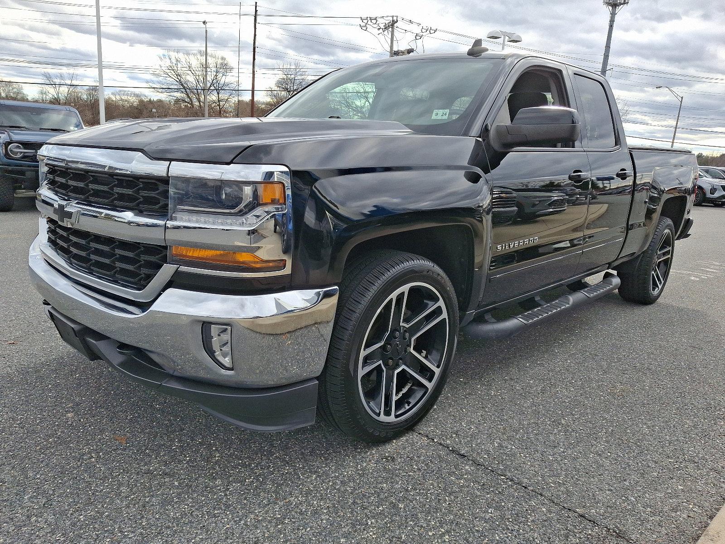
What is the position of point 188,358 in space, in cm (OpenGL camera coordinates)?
(-61, -30, -192)

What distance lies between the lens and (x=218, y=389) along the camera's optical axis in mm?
1962

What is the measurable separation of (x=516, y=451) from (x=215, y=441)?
1339 mm

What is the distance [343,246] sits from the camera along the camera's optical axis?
2031 millimetres

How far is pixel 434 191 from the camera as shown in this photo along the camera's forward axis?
2359 millimetres

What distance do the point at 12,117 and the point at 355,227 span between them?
34.9 feet

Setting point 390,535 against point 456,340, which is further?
point 456,340

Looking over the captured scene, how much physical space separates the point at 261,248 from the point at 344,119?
137 centimetres

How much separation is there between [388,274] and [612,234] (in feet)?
7.93

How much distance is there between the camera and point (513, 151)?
283 cm

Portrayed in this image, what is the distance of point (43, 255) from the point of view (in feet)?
8.54

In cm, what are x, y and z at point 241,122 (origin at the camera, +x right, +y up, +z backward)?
(-51, 63, -232)

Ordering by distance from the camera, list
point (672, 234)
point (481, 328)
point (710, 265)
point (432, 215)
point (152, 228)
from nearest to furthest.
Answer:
point (152, 228), point (432, 215), point (481, 328), point (672, 234), point (710, 265)

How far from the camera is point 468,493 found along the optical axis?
2143 millimetres

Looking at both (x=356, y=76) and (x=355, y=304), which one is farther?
(x=356, y=76)

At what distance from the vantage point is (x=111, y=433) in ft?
7.93

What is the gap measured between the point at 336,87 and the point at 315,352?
2145 mm

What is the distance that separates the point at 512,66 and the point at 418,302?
1.51 metres

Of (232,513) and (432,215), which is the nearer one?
(232,513)

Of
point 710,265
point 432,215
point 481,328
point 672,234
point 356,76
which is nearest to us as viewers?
point 432,215

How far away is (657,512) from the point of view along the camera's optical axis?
6.86 ft

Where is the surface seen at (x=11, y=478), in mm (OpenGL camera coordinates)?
(-1337, -783, -2082)

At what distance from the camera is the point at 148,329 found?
1936 millimetres
